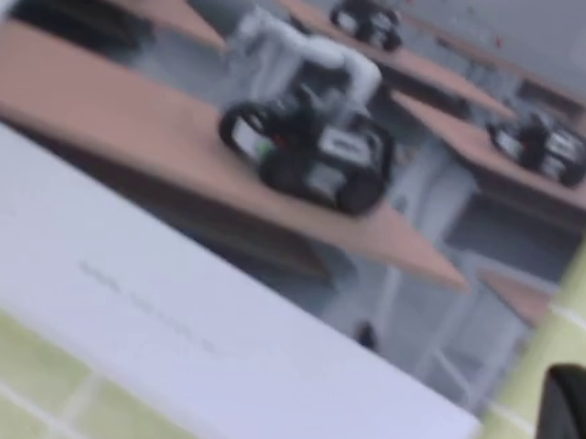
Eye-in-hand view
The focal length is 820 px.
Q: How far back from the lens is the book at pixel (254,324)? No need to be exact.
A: 11 inches or so.
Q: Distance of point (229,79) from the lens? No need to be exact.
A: Around 11 inches.
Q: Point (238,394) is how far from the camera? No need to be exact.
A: 10 inches or so.
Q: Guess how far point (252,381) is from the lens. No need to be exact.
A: Around 10 inches.
